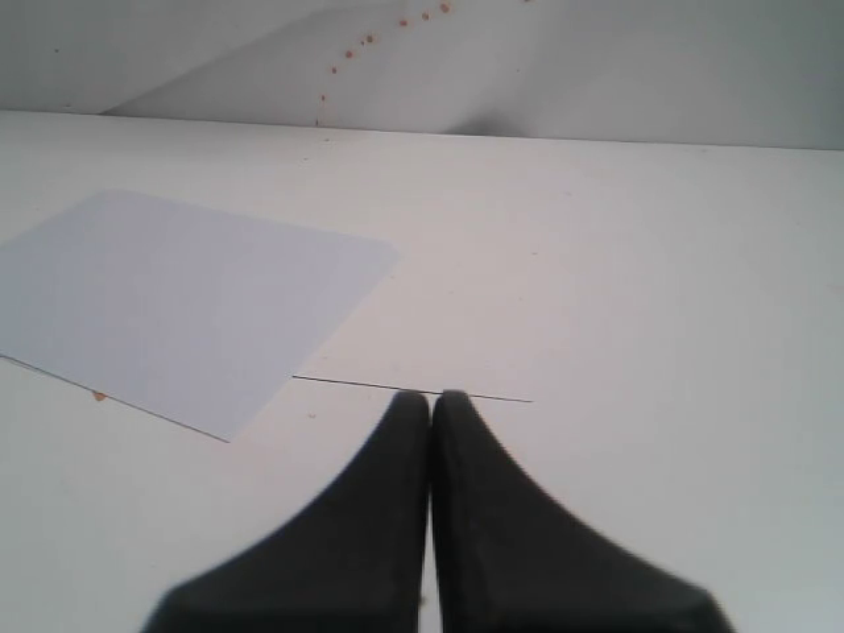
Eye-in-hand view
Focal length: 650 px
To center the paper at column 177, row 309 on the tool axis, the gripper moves 6.4 inches to the left and 3.7 inches down.
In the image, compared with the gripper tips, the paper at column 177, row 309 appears higher.
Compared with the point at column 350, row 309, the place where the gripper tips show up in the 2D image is lower.
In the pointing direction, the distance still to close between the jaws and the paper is 12.3 inches.
